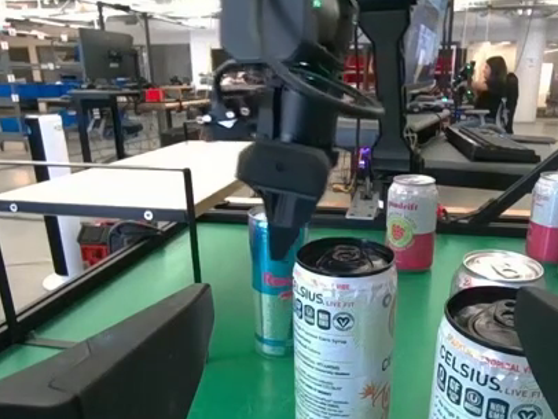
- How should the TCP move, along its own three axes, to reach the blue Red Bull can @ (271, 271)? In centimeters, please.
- 5.8 cm to the left, 11.2 cm down and 25.2 cm forward.
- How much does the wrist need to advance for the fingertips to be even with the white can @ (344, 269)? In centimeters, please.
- ~10.6 cm.
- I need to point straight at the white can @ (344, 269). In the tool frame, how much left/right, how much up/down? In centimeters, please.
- 0.1 cm to the left and 4.1 cm down.
